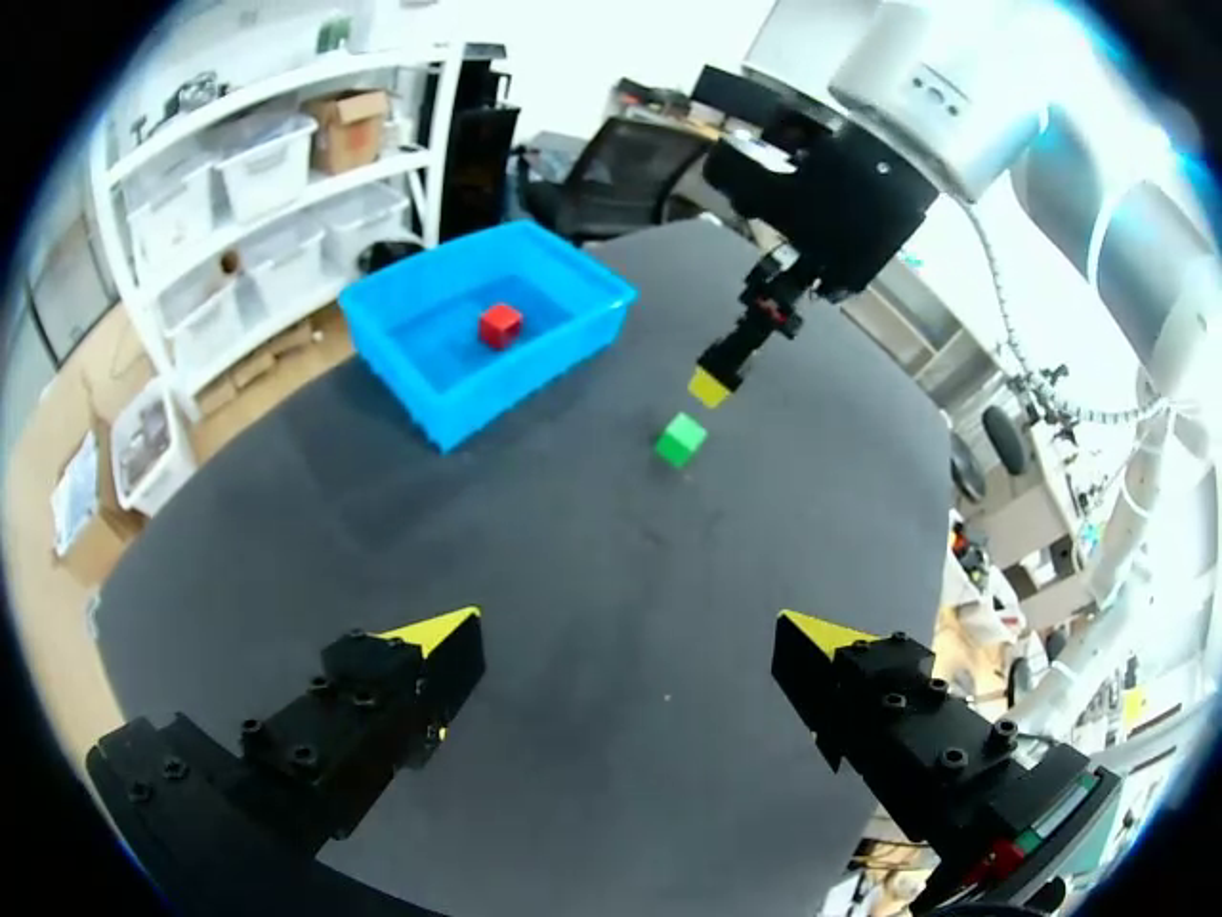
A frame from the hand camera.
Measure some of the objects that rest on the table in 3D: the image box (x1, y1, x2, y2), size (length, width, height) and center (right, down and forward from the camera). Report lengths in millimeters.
- green cube: [655, 413, 708, 468]; [33, 32, 28]; [60, -14, 353] mm

